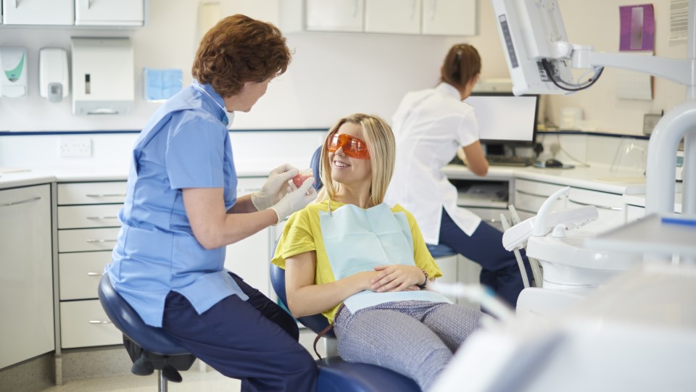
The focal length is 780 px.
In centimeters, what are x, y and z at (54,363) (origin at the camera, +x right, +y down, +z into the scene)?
(-125, 71, 331)

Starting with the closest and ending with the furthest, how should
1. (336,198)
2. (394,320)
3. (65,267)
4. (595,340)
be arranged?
(595,340)
(394,320)
(336,198)
(65,267)

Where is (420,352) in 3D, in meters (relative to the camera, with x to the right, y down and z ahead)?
(0.16, 0.34, 1.71)

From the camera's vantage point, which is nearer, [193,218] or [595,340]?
[595,340]

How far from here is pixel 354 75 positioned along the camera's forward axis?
4352 millimetres

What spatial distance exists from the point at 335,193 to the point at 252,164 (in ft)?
5.70

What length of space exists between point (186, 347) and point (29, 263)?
4.88ft

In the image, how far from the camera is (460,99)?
3590mm

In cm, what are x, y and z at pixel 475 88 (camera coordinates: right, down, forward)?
(73, -62, 443)

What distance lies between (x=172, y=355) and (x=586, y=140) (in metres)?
2.96

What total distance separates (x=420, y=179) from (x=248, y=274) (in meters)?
0.90

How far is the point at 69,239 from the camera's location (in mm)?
3268

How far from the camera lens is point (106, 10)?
3504mm

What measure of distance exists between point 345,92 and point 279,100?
0.39 metres

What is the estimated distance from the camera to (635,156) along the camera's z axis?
3.89 metres

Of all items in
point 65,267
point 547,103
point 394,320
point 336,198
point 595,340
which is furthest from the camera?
point 547,103

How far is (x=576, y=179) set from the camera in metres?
3.57

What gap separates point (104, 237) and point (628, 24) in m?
2.79

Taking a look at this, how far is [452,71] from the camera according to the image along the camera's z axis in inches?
140

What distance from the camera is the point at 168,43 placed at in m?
3.95

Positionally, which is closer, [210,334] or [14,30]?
[210,334]

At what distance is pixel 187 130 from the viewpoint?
187 cm

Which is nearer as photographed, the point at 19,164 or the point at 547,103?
the point at 19,164
